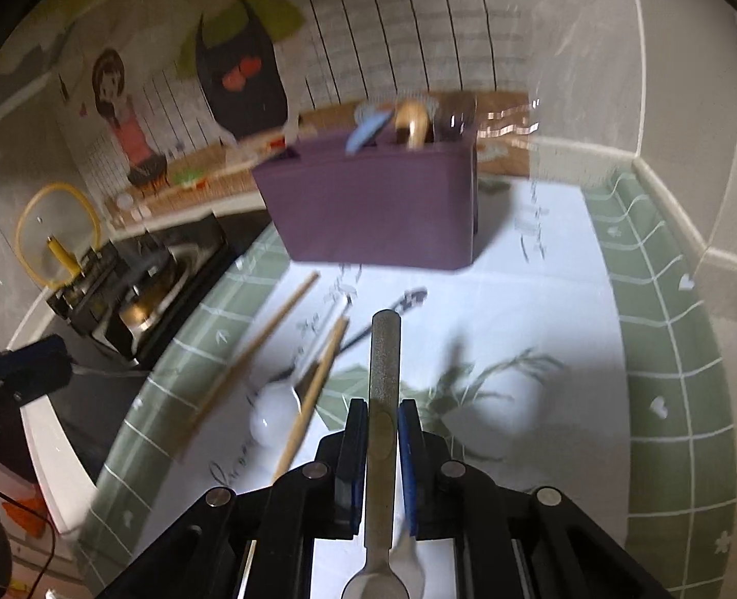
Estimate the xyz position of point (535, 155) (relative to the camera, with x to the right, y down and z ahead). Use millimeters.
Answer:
(200, -182, 321)

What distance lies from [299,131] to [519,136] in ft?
1.014

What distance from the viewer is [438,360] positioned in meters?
0.200

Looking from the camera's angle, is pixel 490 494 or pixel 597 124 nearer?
pixel 490 494

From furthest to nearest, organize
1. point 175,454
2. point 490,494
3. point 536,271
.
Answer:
point 536,271
point 175,454
point 490,494

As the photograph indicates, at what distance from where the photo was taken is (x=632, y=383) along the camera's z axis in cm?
14.6

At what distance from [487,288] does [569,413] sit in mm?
116

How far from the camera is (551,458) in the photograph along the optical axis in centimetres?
13.5

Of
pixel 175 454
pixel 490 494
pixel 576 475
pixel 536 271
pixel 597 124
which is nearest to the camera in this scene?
pixel 490 494

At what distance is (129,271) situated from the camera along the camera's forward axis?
37.1cm

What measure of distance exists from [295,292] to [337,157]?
0.420 ft

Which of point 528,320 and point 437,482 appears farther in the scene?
point 528,320

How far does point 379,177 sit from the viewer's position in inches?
8.48

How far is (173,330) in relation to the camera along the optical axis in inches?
11.51

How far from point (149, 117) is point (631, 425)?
0.847 metres

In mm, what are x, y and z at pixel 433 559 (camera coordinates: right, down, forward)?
(31, 127, 114)

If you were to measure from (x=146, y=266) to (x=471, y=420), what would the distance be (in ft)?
1.426

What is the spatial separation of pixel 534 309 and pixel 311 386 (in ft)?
0.554

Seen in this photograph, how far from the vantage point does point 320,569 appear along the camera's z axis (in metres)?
0.120

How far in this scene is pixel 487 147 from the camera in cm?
34.0

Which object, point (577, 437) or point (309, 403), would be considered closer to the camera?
point (577, 437)

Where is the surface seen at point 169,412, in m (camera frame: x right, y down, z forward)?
(-0.171, 0.092, 0.218)

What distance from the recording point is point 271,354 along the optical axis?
0.239 meters
